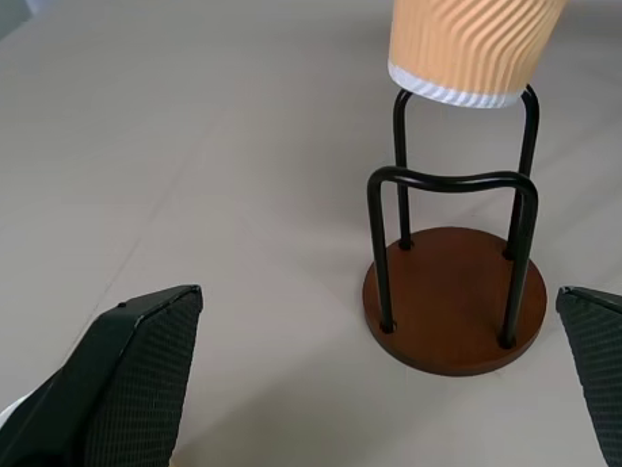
What is the distance between the point at (392, 439) and the point at (72, 410), measured point to point? In cm, please. Don't use digits.
Answer:
Twenty-two centimetres
Depth estimate for the point at (464, 39), please. In cm, please. Don't use digits.
Answer:
Twenty centimetres
how far behind the point at (380, 210), depth-wise, is the point at (50, 352)? In cm, please. Don't use digits.
Answer:
Ten centimetres
Tell me the distance from the camera to the point at (152, 375). In cm, please. Don't use digits.
Answer:
Eight centimetres
Is the point at (392, 439) more distant from the camera than 35 centimetres?
Answer:
No
Which of the point at (366, 335) and the point at (72, 410) is at the front, depth-wise?
Answer:
The point at (72, 410)
